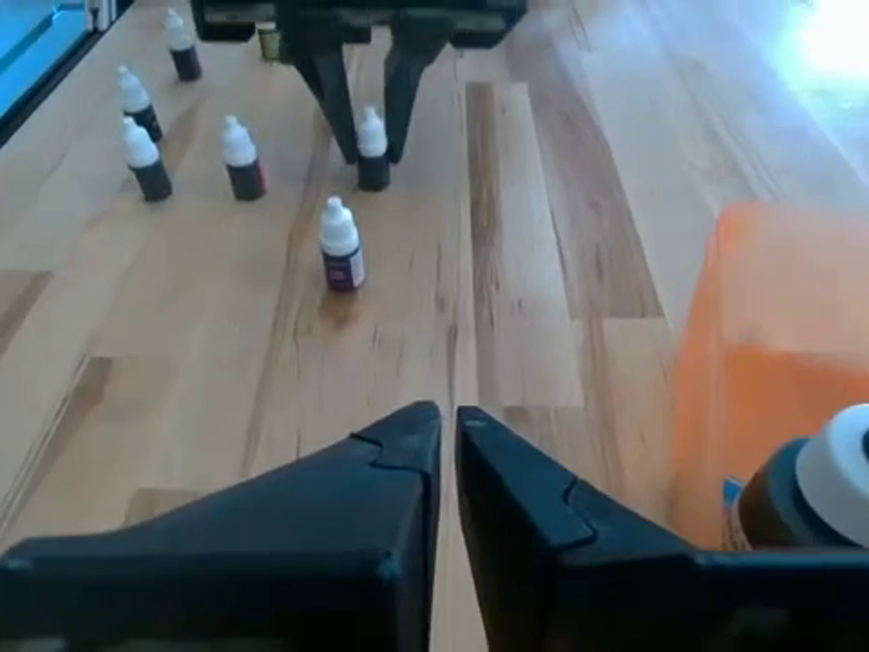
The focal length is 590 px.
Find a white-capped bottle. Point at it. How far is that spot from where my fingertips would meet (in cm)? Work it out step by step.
Where the fingertips would meet: at (455, 429), depth ≈ 10.9 cm
White-capped bottle: at (238, 147), depth ≈ 32.2 cm
Forward = object depth − fingertip depth = 32.2 − 10.9 = 21.3 cm
Right of the fingertips ≈ -9.8 cm
Down from the fingertips ≈ -11.8 cm
Straight-line distance = √(forward² + right² + down²) = √(21.3² + (-9.8)² + (-11.8)²) = 26.2 cm
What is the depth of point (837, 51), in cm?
43.7
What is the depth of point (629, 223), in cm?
31.9
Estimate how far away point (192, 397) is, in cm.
25.5
